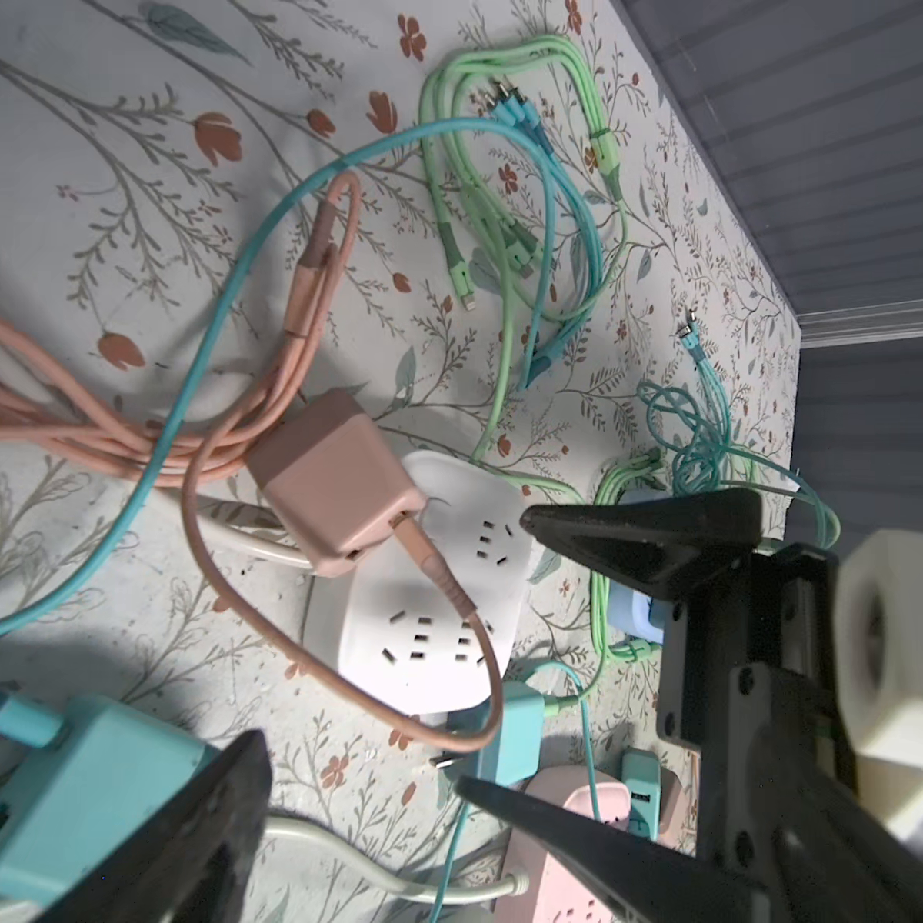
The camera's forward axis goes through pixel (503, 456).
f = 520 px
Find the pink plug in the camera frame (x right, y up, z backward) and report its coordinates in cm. [-5.5, -0.8, -16.5]
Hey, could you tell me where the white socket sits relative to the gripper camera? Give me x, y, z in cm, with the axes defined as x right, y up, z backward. [-3.0, -5.9, -21.1]
